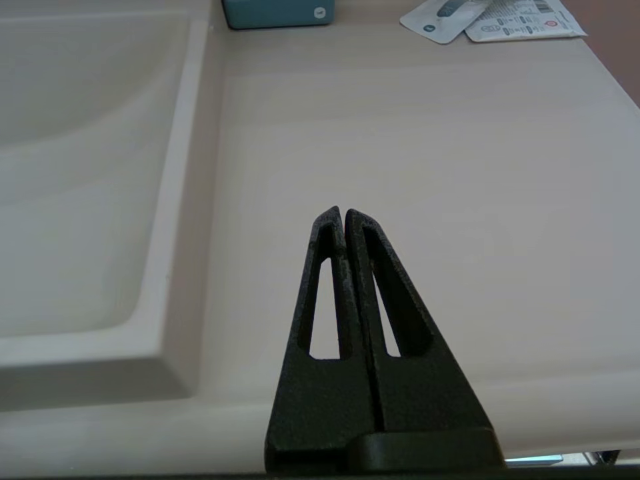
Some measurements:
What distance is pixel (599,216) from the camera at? Depth: 12.4 inches.
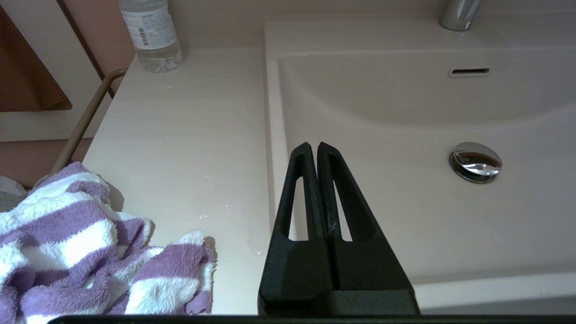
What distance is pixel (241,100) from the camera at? Depth: 16.2 inches.
